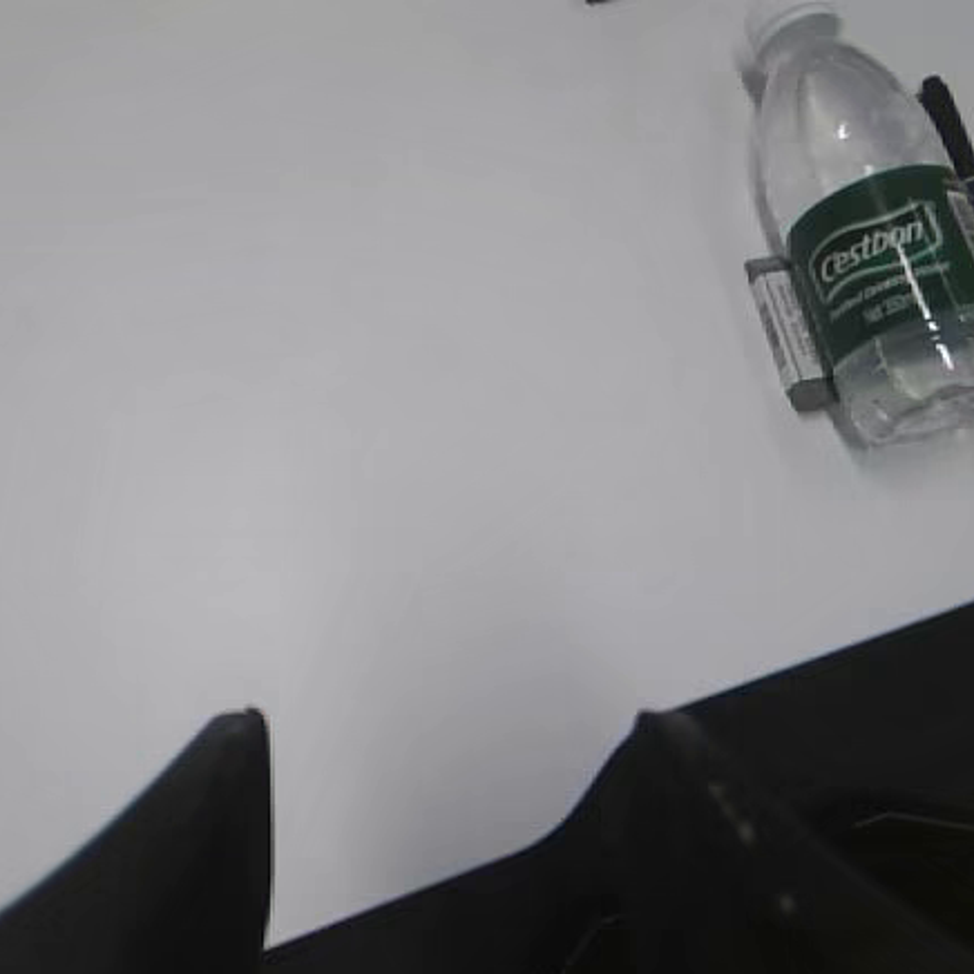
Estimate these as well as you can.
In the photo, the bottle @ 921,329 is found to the right of the gripper.
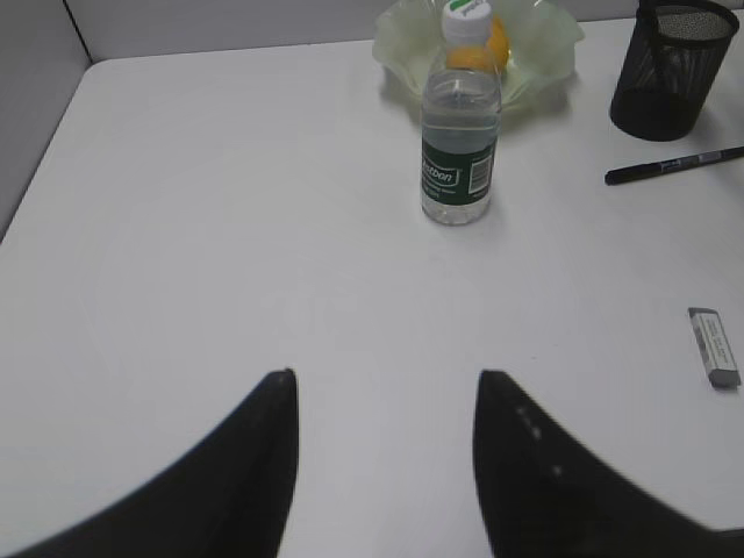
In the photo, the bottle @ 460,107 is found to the right of the gripper.
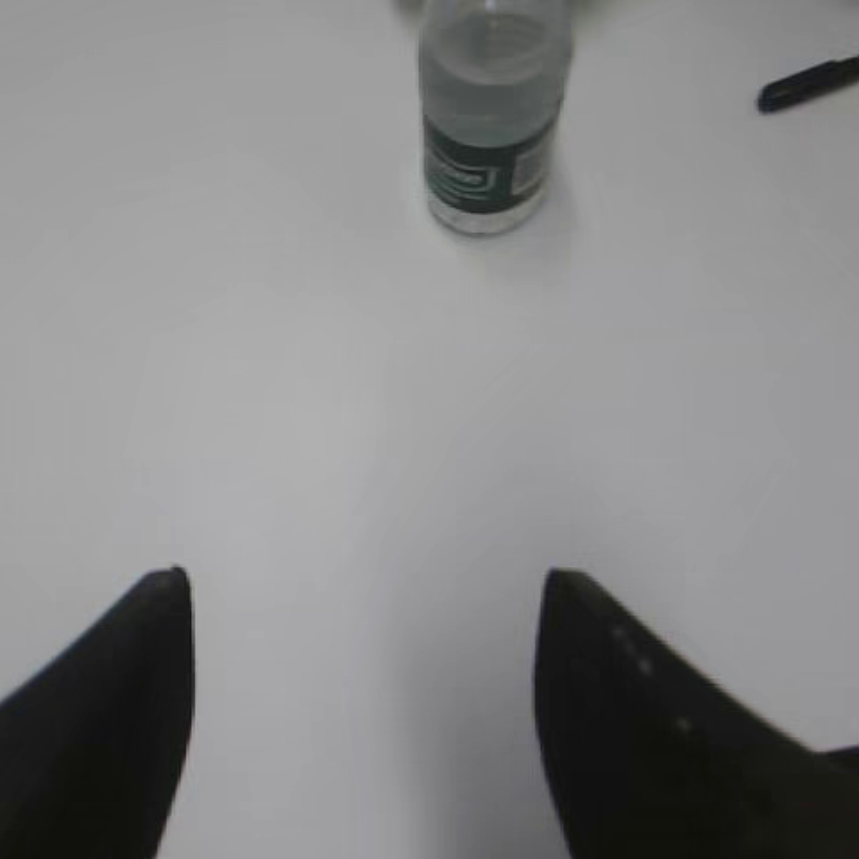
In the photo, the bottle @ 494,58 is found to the right of the gripper.
